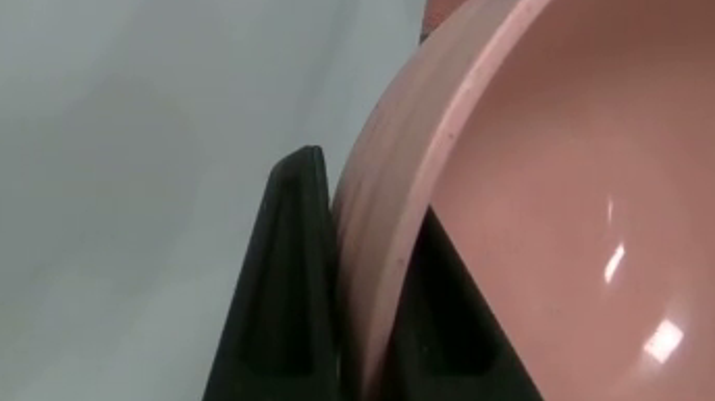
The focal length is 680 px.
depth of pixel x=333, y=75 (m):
0.296
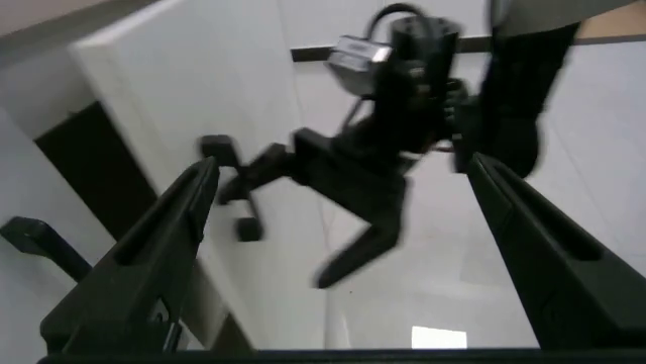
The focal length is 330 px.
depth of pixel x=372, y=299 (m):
0.836
